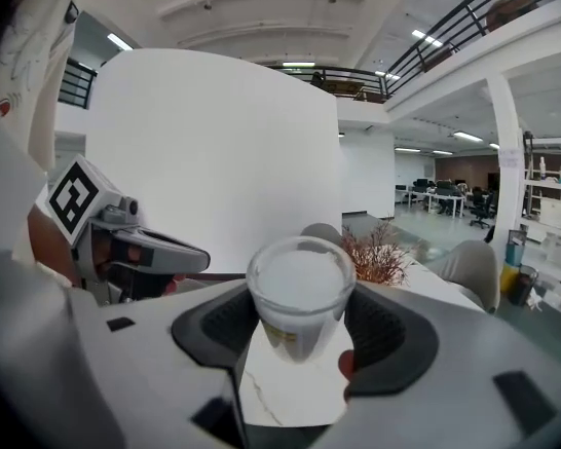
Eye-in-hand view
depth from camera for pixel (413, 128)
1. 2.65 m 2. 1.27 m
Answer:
1
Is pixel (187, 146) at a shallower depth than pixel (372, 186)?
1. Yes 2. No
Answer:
1
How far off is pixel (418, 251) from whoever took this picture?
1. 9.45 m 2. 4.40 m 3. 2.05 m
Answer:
3
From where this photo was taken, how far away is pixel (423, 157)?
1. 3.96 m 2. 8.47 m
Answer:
1
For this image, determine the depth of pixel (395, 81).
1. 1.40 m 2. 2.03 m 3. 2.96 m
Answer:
2
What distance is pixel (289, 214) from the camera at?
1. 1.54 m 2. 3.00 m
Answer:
1
